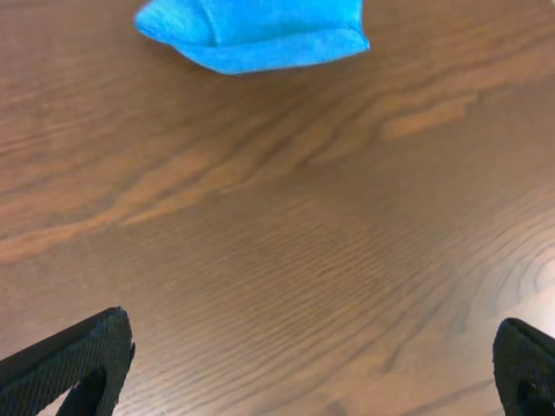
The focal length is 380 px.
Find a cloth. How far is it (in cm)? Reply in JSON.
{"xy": [241, 36], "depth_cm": 31.0}
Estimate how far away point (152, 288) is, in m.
0.270
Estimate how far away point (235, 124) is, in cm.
30.7
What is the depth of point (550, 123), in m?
0.383
